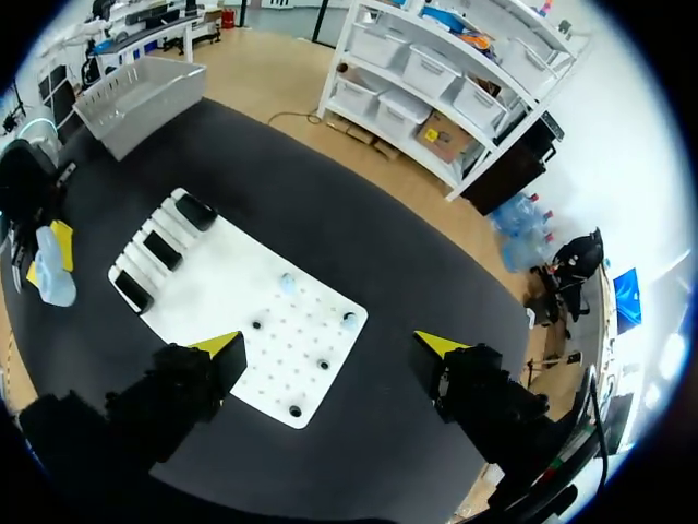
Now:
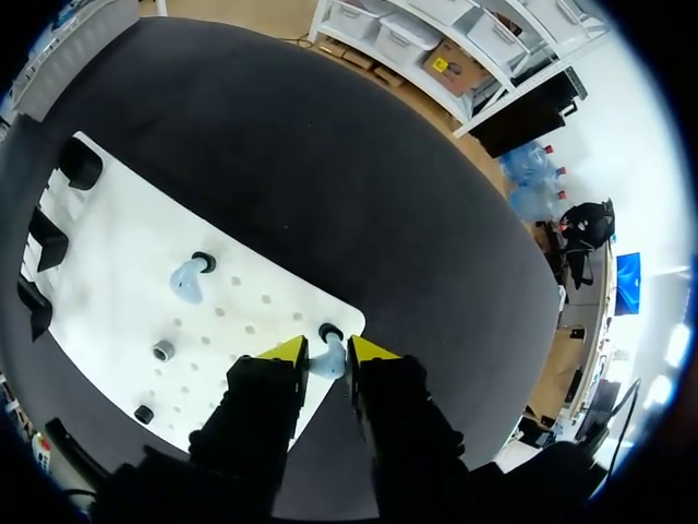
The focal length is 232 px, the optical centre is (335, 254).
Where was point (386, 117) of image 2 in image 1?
[378, 205]
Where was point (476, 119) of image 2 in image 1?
[465, 182]
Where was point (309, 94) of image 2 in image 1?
[335, 193]
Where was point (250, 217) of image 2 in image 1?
[309, 260]
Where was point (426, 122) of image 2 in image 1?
[404, 205]
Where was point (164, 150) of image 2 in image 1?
[254, 217]
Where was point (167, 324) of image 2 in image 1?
[259, 311]
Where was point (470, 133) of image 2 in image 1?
[461, 196]
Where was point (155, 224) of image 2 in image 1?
[256, 258]
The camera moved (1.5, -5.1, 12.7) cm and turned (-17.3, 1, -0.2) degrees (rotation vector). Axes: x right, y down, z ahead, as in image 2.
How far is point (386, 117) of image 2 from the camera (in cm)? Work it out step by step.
Match in image 1: (378, 205)
Lens distortion: too large to triangulate
Estimated depth ≈ 16.3 cm
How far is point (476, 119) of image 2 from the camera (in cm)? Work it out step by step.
Match in image 1: (465, 182)
Lens distortion: too large to triangulate
Estimated depth ≈ 102.3 cm
